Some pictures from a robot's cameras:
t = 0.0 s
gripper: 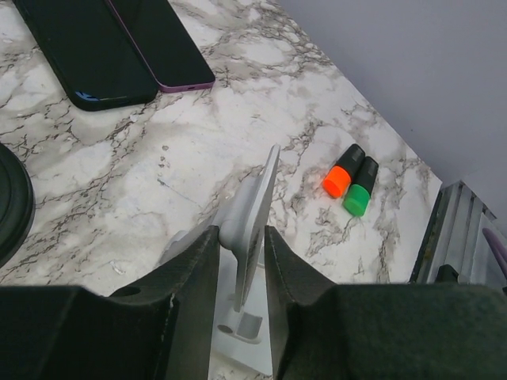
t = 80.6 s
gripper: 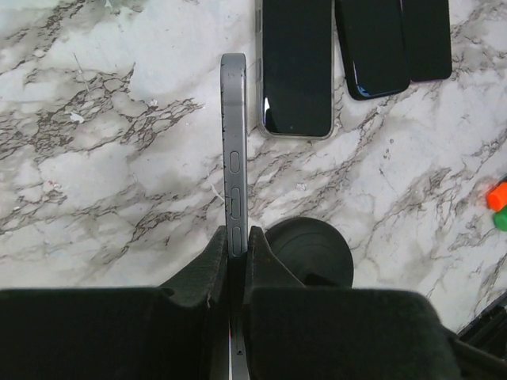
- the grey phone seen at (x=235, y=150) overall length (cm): 6.7
